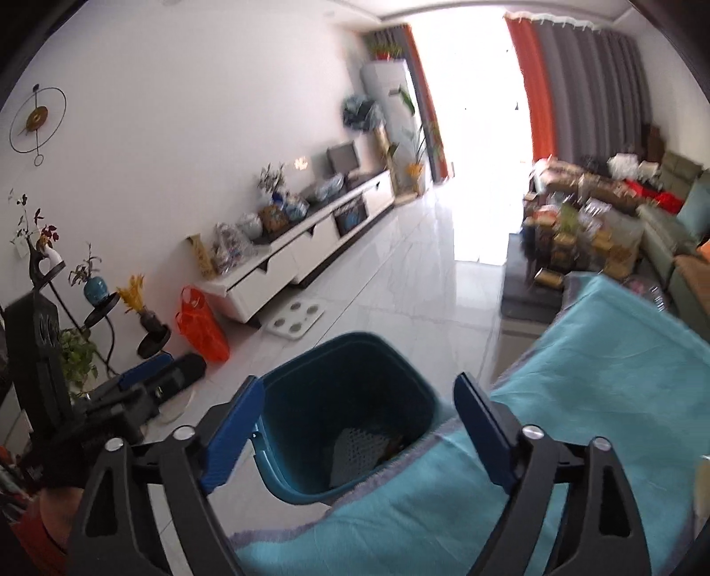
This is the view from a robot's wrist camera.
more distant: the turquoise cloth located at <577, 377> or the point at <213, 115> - the point at <213, 115>
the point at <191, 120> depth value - 118.1 centimeters
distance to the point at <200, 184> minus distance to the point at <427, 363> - 25.9 centimeters
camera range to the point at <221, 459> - 6.8 centimeters
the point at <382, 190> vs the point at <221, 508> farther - the point at <382, 190>
